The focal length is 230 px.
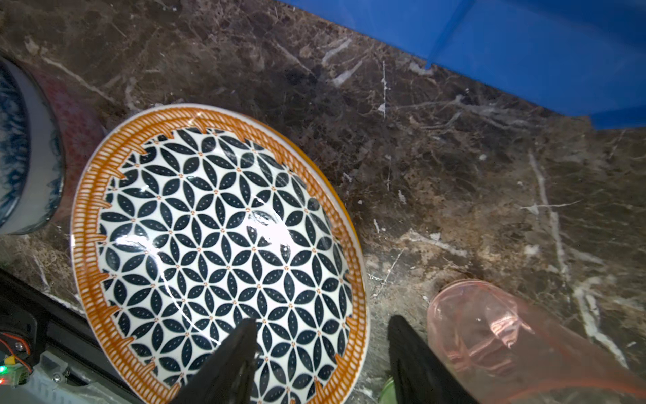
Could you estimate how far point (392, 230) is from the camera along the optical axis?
0.169 meters

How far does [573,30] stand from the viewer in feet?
0.237

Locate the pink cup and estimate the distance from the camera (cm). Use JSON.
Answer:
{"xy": [490, 336], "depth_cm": 16.6}

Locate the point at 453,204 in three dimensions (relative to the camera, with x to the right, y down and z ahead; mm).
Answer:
(91, 3, 159)

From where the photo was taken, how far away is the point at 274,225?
15.2 centimetres

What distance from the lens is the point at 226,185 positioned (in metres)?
0.155

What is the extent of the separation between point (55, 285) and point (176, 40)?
279 millimetres

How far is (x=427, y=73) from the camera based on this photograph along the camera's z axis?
0.149 metres

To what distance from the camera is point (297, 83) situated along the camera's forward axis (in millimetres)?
166

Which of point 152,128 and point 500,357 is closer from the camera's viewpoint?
point 152,128

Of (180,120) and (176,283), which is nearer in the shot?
(180,120)

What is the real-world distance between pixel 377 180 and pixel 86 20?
27.1cm

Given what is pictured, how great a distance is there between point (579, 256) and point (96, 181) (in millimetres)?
320

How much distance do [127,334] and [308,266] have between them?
0.152m

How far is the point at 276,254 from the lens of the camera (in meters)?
0.156

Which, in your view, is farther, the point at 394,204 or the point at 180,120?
the point at 394,204

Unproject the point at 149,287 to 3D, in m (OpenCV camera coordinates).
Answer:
(-0.139, 0.065, 0.181)

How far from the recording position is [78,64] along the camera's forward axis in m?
0.197
